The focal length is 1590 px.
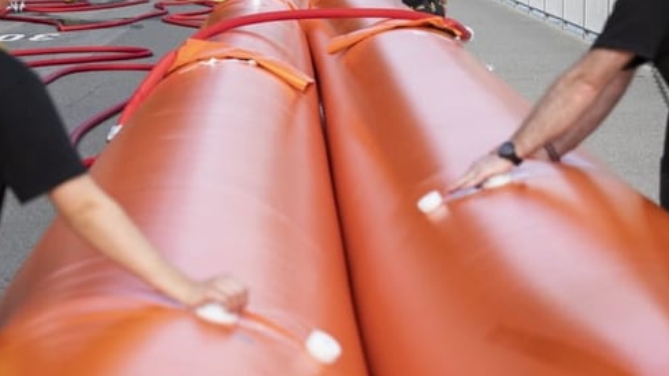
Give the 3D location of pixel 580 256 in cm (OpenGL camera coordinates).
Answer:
(56, -16, -364)

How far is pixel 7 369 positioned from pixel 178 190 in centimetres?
132

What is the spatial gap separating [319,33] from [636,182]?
2.07 meters

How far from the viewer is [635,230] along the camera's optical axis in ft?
12.7

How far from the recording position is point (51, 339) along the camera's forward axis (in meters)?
3.25

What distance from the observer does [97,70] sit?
1577 centimetres

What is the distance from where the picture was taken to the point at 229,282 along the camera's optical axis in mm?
3457

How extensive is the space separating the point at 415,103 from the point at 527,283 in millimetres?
2337

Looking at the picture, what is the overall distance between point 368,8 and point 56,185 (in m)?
5.95

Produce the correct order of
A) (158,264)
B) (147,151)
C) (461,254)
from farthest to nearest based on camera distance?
(147,151)
(461,254)
(158,264)

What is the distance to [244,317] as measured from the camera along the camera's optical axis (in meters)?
3.48

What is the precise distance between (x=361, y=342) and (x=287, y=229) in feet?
1.23

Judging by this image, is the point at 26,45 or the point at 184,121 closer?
the point at 184,121

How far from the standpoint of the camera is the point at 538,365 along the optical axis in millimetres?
3299

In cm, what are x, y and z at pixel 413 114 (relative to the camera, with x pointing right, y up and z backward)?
(28, 26, -567)

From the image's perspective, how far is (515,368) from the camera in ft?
11.0

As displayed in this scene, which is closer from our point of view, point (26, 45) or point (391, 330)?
point (391, 330)

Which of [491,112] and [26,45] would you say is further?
[26,45]

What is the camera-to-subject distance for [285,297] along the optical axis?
12.5 ft

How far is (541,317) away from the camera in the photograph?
341cm

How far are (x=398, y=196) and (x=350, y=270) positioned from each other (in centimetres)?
32

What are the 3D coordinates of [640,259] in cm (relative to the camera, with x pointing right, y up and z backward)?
(69, -16, -359)

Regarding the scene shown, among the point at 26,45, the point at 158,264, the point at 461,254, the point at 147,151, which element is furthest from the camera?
the point at 26,45
